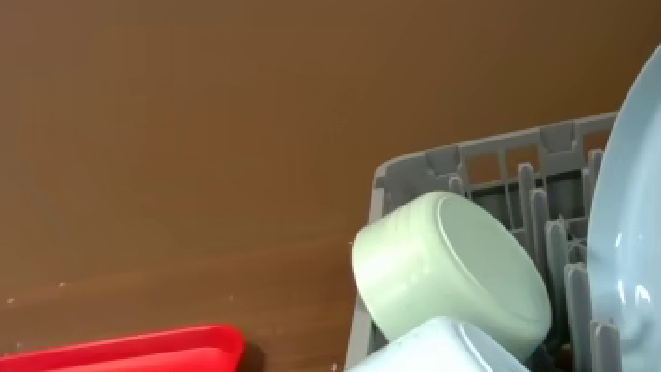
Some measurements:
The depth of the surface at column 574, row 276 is 30.4 centimeters.
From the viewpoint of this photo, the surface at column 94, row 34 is 61.4 centimeters away.
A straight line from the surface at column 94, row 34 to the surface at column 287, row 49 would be 19.0 centimeters long.
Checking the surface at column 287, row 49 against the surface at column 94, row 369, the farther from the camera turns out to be the surface at column 287, row 49.
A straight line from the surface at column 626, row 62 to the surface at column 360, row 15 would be 24.8 centimeters long.
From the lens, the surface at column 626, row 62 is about 54.8 centimeters away.
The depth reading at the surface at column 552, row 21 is 54.5 centimeters.
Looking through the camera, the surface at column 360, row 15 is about 56.9 centimeters away.
